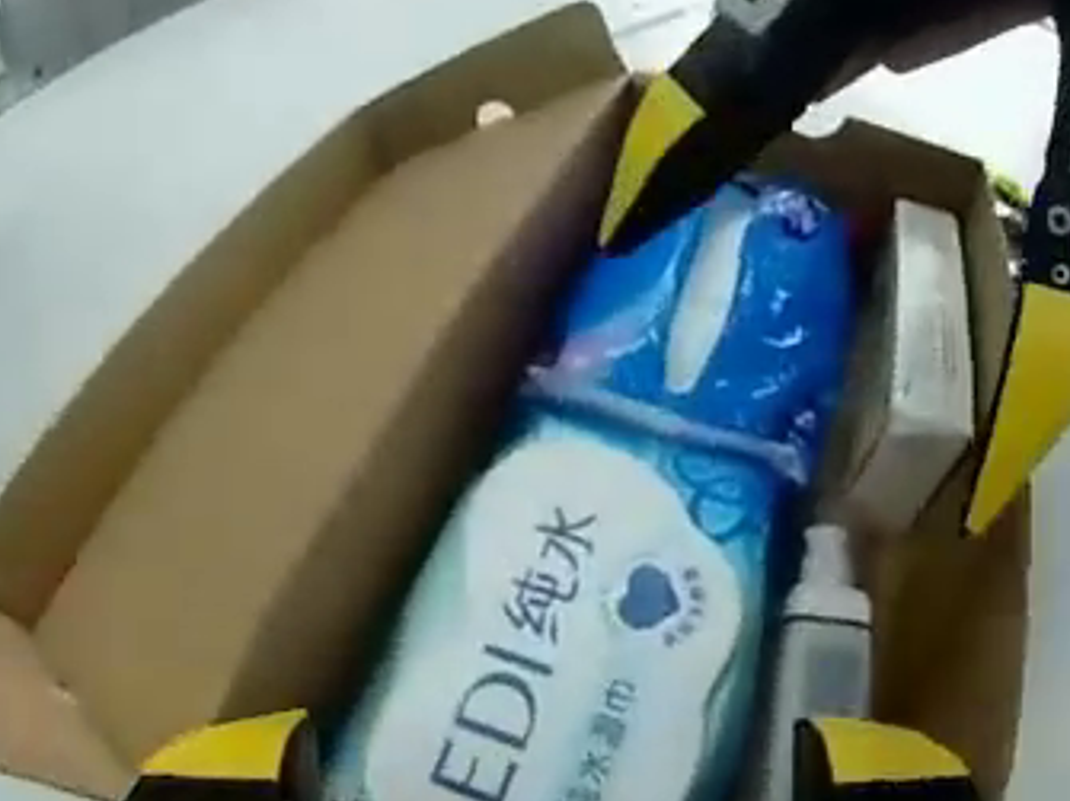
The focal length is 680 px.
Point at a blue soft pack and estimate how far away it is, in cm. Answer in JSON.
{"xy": [544, 741], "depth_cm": 13.6}
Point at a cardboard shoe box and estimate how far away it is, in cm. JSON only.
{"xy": [215, 528], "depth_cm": 16.2}
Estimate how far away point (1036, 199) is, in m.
0.089
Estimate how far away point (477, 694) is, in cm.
14.3
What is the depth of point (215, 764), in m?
0.085
